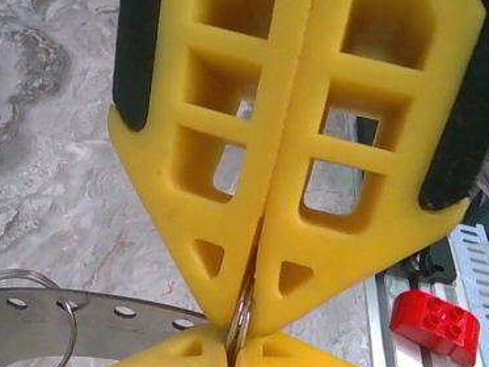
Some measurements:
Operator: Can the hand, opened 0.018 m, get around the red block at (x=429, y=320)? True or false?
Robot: false
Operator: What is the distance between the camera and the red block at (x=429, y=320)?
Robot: roughly 0.369 m
